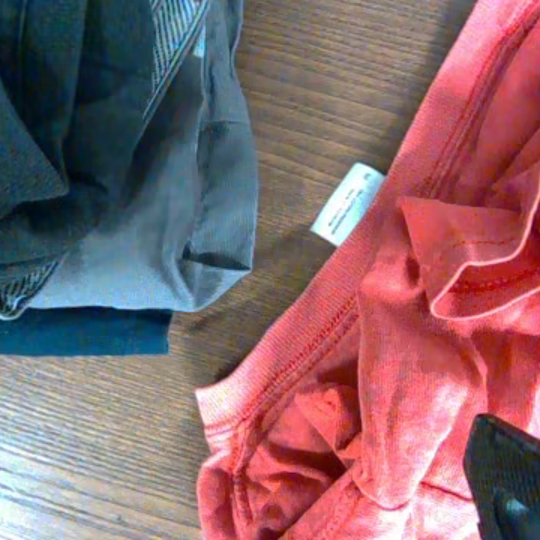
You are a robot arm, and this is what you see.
- What is the remaining forward travel for the fingers to reach the fabric located at (507, 299)?
- About 2.3 in.
- Relative to my fingertips, how far to the side is the fabric located at (507, 299)?
- Maybe 3.3 in to the right.
- you're the gripper. is the dark garment located at (84, 330) less than 6 in from your fingertips? Yes or no?
- Yes
